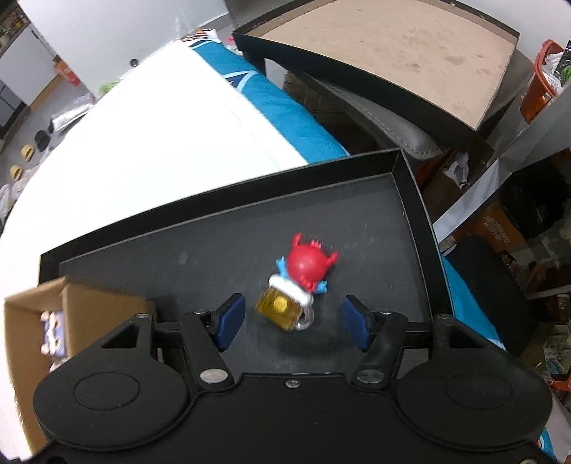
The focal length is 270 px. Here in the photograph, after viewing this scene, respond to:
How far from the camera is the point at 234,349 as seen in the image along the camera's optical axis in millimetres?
185

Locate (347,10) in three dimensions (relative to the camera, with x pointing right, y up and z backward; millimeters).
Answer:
(96, 395, -335)

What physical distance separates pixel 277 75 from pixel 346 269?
62.3 cm

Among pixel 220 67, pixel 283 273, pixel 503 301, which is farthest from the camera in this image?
pixel 503 301

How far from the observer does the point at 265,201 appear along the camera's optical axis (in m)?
0.21

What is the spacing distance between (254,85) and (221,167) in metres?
0.11

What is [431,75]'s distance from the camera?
9.88 inches

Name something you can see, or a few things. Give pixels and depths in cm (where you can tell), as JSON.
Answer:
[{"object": "yellow mug", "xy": [296, 286], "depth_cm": 16.7}, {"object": "brown floor", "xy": [393, 46], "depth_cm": 28.1}, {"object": "tray floor", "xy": [214, 264], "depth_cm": 20.6}, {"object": "orange basket", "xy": [539, 89]}]

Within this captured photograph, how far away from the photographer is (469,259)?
15.71 inches

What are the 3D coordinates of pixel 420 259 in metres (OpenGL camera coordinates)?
(0.094, -0.017, -0.180)

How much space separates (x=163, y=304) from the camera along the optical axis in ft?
0.67

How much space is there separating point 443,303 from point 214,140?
9.51 inches

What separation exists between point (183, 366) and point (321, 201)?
168 mm

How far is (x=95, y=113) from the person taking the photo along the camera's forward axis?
314 mm

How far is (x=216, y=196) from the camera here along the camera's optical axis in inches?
7.71

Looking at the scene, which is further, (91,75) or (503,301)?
(91,75)

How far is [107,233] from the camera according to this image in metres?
0.21

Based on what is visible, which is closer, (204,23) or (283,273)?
(283,273)
